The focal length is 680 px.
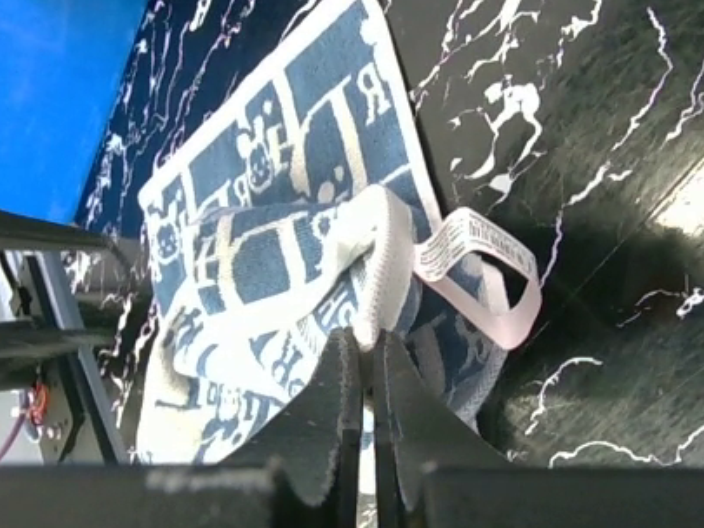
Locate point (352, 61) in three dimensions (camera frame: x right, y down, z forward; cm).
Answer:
(0.0, -9.1, 30.5)

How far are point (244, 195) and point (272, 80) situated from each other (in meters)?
0.06

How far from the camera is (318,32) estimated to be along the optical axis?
324 mm

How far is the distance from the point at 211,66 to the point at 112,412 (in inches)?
10.93

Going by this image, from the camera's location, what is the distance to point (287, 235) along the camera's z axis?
0.29 m

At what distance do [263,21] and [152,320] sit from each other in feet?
0.71

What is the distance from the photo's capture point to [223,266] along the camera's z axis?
12.42 inches

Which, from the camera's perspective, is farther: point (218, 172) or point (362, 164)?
point (218, 172)

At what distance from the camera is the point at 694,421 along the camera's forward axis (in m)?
0.19

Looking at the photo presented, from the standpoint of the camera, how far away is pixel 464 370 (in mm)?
236

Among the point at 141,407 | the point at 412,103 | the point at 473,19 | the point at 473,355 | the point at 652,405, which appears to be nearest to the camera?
the point at 652,405

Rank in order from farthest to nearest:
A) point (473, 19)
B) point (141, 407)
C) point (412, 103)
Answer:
point (141, 407) → point (412, 103) → point (473, 19)

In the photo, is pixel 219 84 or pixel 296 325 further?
pixel 219 84

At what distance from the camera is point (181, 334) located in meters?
0.39

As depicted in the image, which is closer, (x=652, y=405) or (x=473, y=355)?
(x=652, y=405)

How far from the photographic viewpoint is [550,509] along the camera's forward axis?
33mm

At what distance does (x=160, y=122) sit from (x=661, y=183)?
350 mm

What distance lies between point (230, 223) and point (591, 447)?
0.601 feet

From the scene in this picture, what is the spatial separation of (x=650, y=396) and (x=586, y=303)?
0.04 metres

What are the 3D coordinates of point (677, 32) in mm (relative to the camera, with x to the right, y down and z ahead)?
(96, -69, 196)

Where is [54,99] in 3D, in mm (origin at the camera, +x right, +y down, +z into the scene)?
(-210, -116, 485)

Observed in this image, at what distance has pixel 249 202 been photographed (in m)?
0.37

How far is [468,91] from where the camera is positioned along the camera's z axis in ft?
0.84
